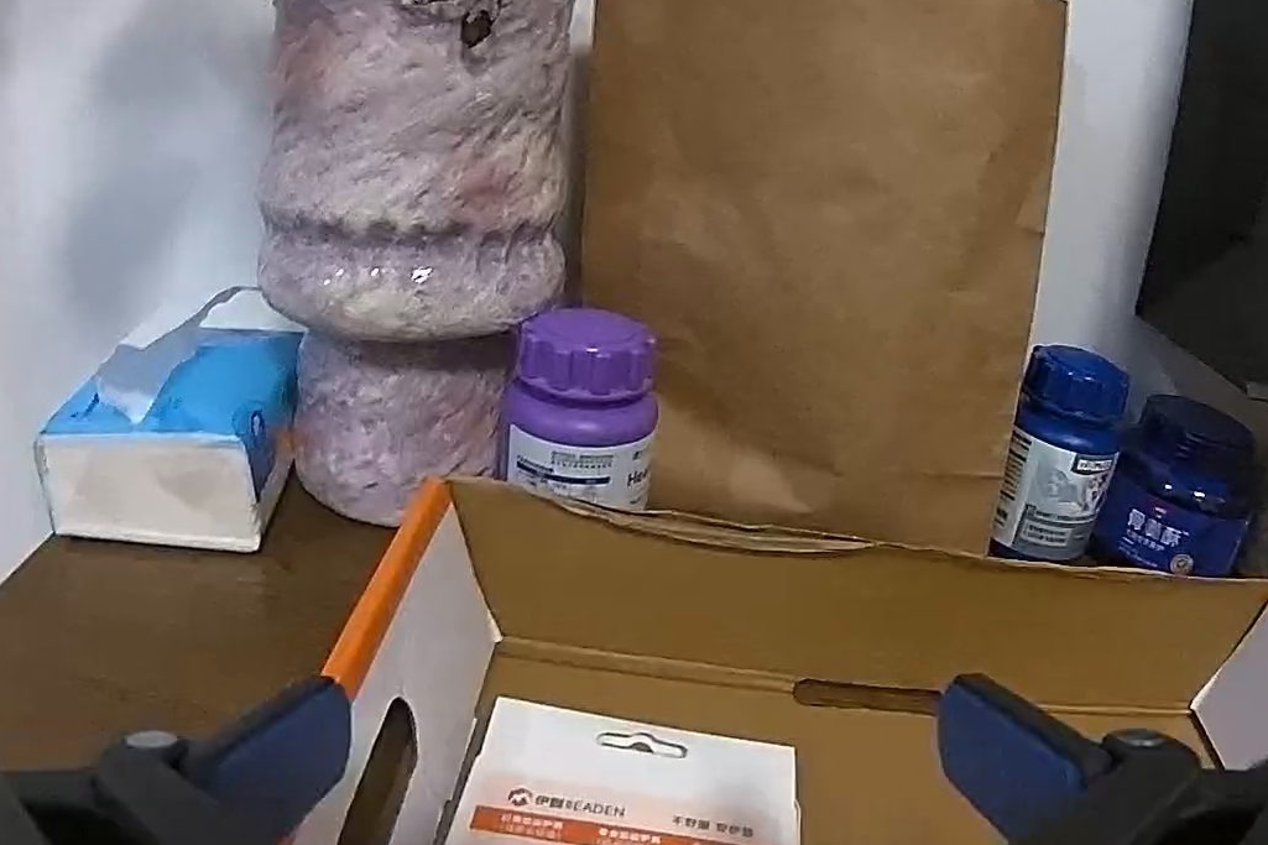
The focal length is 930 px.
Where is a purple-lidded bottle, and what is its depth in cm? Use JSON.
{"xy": [579, 420], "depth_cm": 35.0}
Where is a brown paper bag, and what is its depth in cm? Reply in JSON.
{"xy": [820, 135], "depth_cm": 34.8}
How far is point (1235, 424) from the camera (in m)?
0.414
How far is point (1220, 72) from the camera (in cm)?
34.0
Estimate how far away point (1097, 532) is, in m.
0.434
